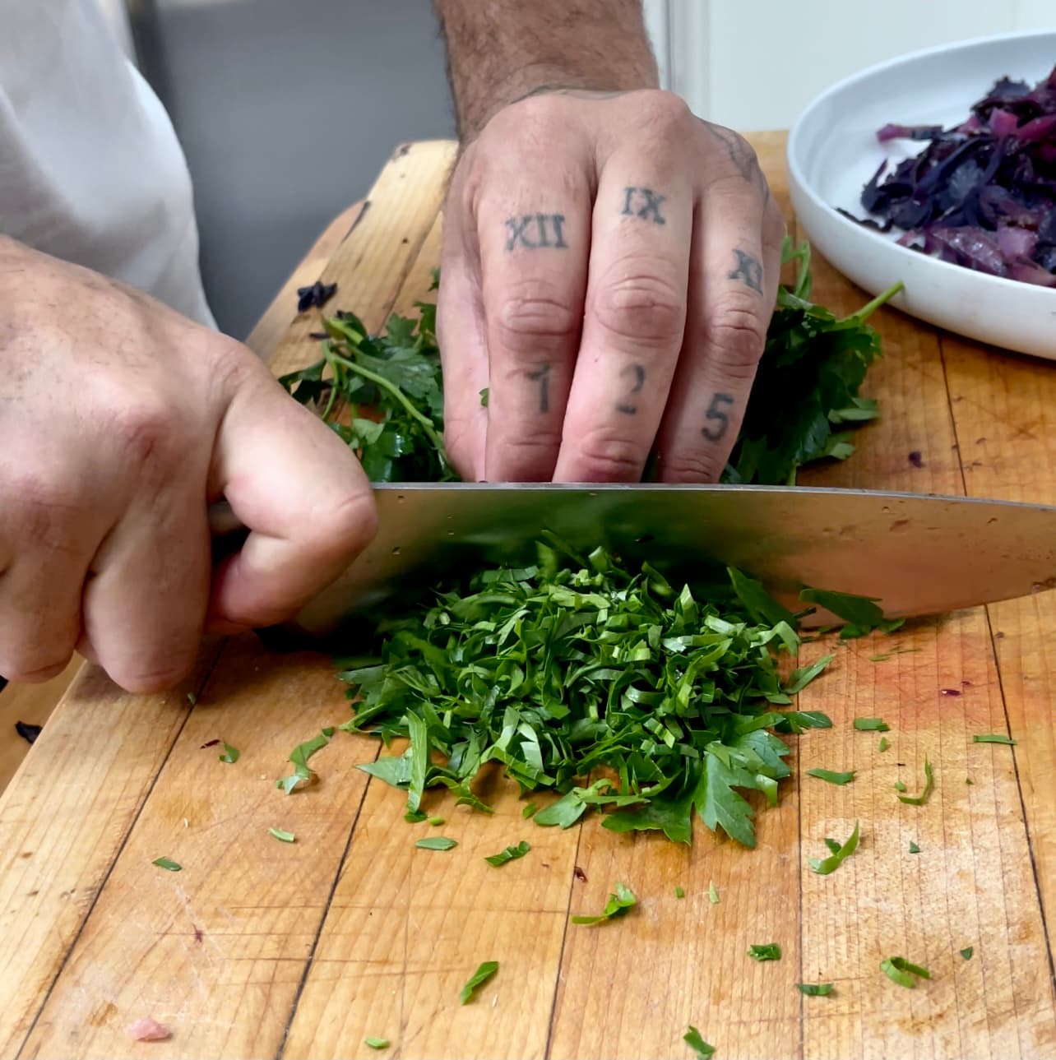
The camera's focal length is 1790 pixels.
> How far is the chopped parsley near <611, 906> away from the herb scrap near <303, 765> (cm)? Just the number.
8.2
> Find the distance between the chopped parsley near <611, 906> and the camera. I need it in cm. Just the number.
37.1
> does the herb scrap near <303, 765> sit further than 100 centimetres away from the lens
no
